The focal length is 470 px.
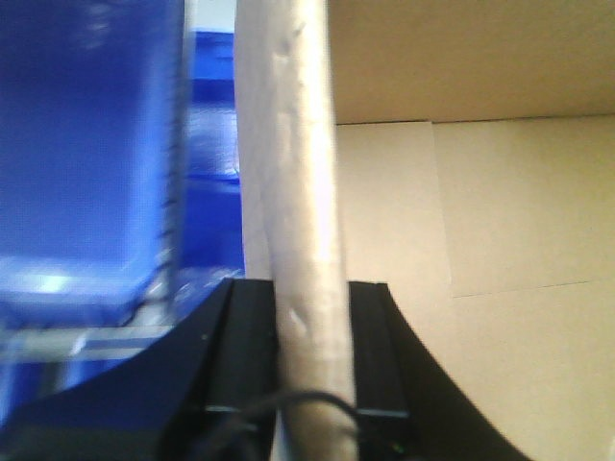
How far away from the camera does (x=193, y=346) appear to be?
8.3cm

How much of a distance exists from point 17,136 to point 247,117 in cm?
44.7

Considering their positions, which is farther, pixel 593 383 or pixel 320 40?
pixel 593 383

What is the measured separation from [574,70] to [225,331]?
286mm

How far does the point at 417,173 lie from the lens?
343 mm

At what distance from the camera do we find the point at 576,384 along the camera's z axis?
33.7cm

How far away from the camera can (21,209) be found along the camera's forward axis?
47.1 centimetres

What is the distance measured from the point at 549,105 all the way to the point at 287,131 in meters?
0.30

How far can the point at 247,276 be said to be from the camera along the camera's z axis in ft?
0.56

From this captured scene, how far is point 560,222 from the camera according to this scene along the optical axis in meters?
0.36

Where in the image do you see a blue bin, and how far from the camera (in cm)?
[86,145], 51.0 cm

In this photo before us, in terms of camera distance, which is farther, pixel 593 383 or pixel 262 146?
pixel 593 383

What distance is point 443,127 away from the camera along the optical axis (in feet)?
1.17

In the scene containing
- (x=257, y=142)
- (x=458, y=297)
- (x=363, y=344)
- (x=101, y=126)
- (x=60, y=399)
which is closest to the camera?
(x=60, y=399)

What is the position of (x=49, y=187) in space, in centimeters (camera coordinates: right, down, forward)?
(-25.2, -2.3, 48.3)

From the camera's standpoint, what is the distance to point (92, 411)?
6.2 centimetres

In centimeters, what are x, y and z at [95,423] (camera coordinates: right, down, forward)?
(-2.5, 2.6, 5.9)
